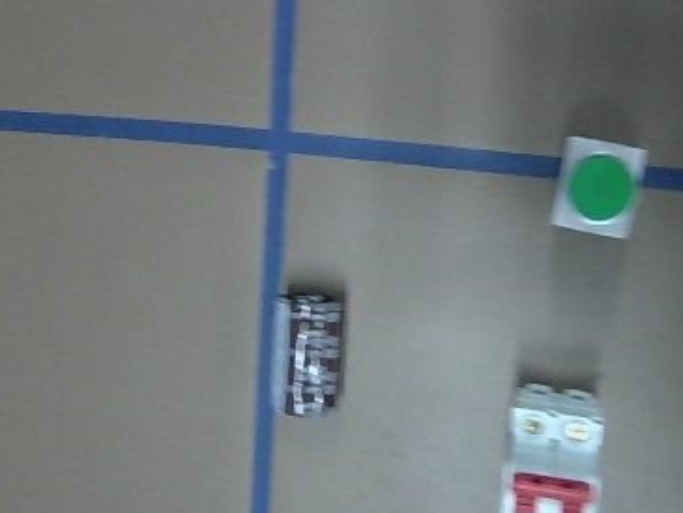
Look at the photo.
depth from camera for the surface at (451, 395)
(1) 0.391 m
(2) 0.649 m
1
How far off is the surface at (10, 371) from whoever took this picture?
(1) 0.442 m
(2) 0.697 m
1
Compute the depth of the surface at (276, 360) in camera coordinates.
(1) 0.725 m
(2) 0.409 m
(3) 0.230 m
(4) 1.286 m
2
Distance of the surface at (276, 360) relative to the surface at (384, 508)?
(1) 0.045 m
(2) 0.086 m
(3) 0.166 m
2
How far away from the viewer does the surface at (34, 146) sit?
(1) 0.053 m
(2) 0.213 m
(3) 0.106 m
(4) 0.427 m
4
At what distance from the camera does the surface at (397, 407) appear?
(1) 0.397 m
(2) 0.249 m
1
